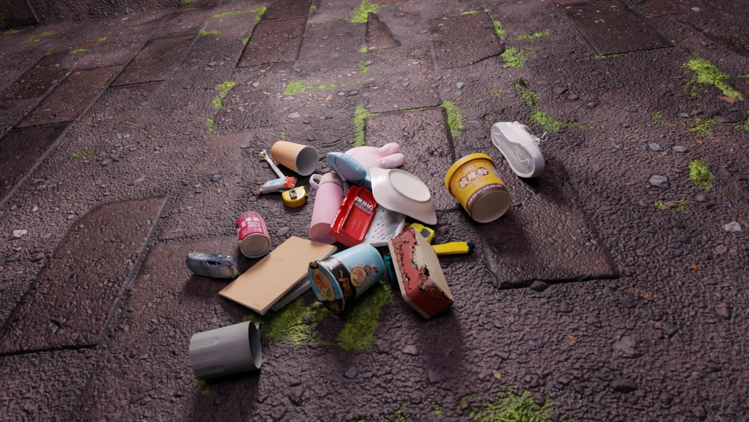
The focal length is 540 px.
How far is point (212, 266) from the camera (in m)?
1.109
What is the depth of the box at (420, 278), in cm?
99.9
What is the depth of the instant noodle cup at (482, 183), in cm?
116.3
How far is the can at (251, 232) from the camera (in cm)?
118.3
